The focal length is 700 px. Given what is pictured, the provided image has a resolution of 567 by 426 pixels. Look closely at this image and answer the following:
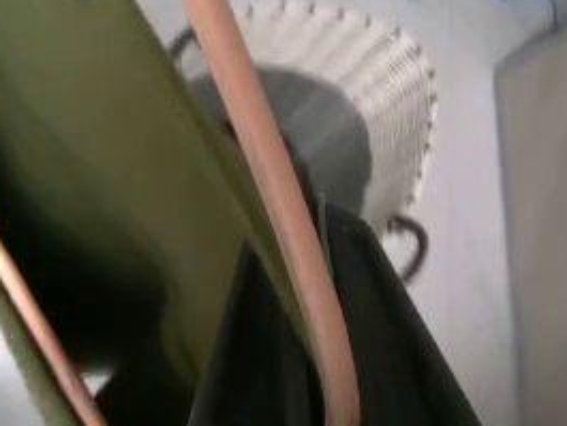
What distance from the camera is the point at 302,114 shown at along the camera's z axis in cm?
108.0

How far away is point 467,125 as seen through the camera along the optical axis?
1510mm

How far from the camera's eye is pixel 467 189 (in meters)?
1.463

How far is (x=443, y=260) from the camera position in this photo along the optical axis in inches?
54.69

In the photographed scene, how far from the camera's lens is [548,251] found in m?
1.373

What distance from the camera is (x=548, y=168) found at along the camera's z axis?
1405 millimetres

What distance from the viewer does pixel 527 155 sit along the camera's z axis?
1465mm

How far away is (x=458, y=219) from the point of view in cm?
143.2

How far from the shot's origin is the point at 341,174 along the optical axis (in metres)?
1.086
